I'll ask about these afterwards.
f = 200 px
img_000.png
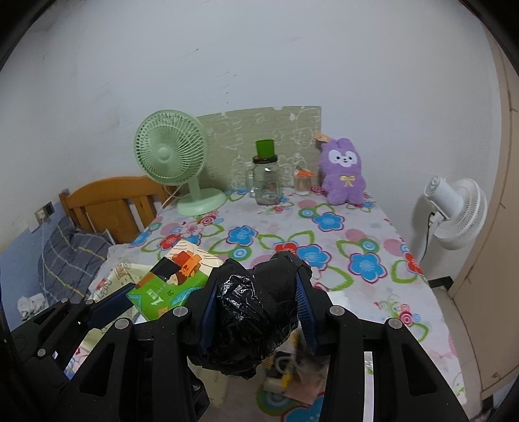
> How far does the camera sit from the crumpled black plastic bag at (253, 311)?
About 91 mm.
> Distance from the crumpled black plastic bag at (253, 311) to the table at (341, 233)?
About 398 mm.
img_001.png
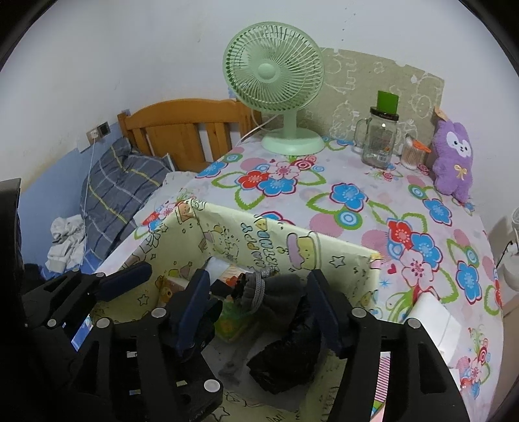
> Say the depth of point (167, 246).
About 186 mm.
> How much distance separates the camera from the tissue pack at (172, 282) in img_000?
About 133 mm.
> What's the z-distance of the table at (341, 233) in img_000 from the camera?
About 437 mm.
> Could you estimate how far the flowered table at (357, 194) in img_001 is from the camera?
About 342 mm.
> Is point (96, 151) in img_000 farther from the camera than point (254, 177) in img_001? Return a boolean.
True
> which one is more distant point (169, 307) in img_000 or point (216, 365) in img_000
Point (169, 307) in img_000.
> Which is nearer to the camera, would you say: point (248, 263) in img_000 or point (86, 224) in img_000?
Point (248, 263) in img_000.
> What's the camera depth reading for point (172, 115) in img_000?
About 409 mm.
